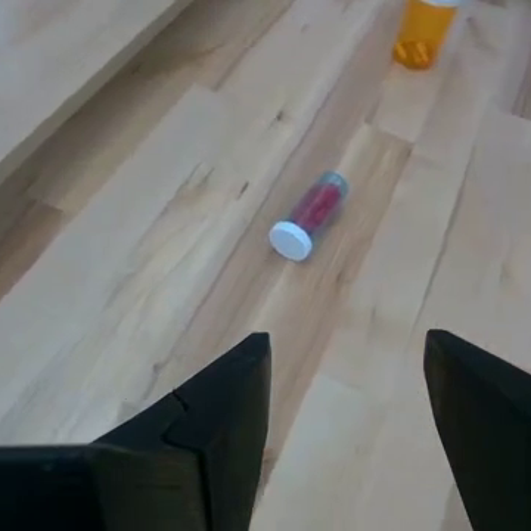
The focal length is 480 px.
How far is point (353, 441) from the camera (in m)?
0.252
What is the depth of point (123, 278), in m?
0.281
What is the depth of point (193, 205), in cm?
31.3
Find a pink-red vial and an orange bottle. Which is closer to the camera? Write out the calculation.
Pink-red vial: at (294, 233), depth ≈ 28.5 cm
Orange bottle: at (425, 42), depth ≈ 40.2 cm
Comparison: 28.5 < 40.2
Closer to the camera: pink-red vial
